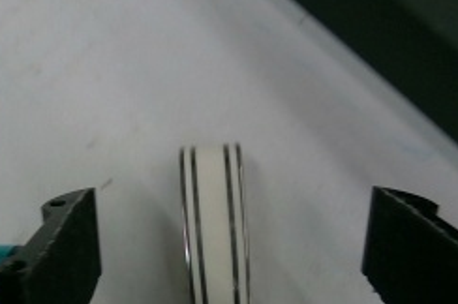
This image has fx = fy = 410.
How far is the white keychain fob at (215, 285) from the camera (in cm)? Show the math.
Real size ≈ 1.6 cm
Endpoints: (192, 287), (249, 283)
Apparent size = √((249 - 192)² + (287 - 283)²) = 57 px
Depth = focal length · real size / apparent size = 410 · 1.6 / 57 = 11.5 cm
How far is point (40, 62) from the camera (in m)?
0.14
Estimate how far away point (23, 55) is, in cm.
14.5
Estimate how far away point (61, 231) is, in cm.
7.7
